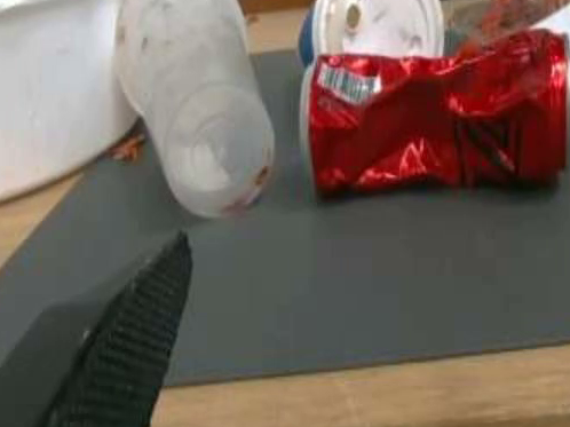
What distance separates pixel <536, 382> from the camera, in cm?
About 17.9 centimetres from the camera.
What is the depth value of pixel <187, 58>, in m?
Approximately 0.304 metres.
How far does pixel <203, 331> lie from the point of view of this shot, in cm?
Maybe 23.7 centimetres.
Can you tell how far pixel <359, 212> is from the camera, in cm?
28.6 centimetres or so.
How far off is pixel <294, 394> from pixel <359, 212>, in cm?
roughly 10.5 centimetres
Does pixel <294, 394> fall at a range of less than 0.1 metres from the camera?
No.
